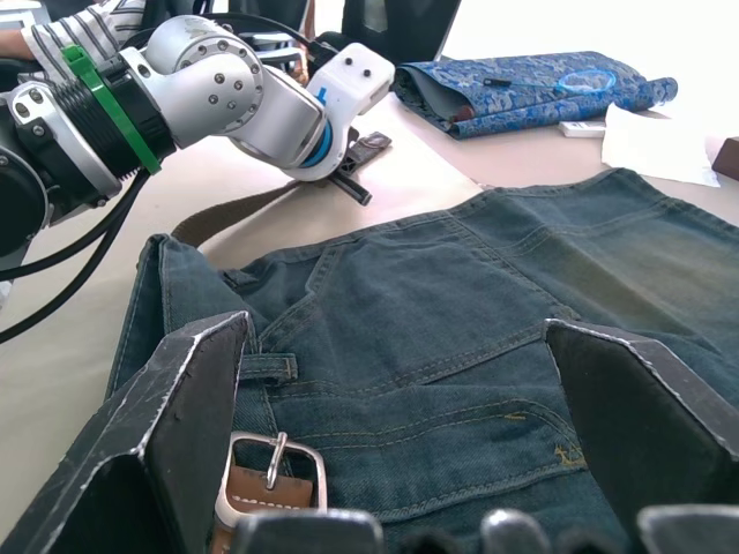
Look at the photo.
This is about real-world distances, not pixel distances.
Question: Pixel (x=480, y=148) and pixel (x=268, y=332): distance? Use a full sentence.
Answer: The straight-line distance between pixel (x=480, y=148) and pixel (x=268, y=332) is 40.7 cm.

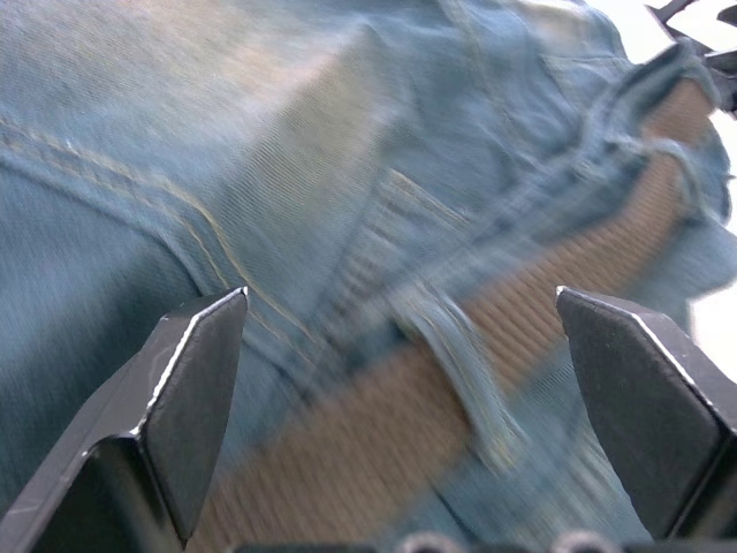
Question: Pixel (x=267, y=237) and pixel (x=351, y=258): distance? Use a full sentence.
Answer: The straight-line distance between pixel (x=267, y=237) and pixel (x=351, y=258) is 2.9 cm.

